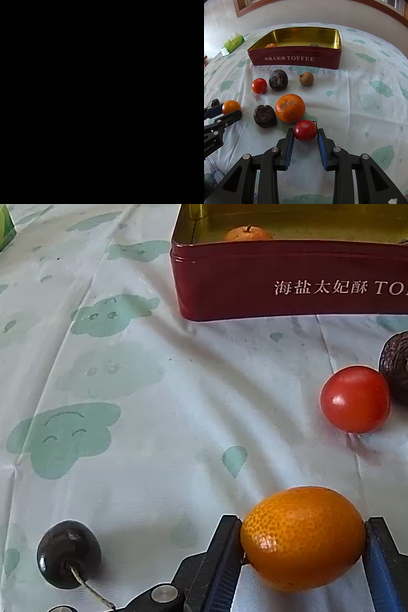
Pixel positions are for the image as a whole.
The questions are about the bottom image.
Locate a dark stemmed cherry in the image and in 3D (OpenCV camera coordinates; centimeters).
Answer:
[68,554], at (-5.4, 5.2, 12.2)

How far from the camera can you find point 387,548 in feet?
0.284

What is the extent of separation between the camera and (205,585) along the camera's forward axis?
0.083 m

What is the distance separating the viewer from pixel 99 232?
1.141ft

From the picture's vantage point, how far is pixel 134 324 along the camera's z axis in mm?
228

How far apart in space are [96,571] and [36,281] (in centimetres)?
27.7

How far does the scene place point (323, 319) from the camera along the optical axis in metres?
0.209

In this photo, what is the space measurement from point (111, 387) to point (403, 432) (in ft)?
0.503

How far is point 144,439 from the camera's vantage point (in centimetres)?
17.1

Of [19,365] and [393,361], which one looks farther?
[19,365]

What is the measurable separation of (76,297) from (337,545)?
0.255m

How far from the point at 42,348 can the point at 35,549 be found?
13.8 cm

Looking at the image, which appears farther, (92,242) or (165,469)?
(92,242)

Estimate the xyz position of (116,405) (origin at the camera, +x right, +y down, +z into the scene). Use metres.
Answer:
(-0.047, -0.002, 0.187)

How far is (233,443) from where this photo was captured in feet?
0.526

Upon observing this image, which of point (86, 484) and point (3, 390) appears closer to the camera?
point (86, 484)

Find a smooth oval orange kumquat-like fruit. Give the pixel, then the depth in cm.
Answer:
[302,537], 9.7 cm

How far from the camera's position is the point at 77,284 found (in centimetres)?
27.8

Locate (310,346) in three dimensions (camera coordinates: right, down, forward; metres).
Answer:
(0.059, -0.035, 0.193)
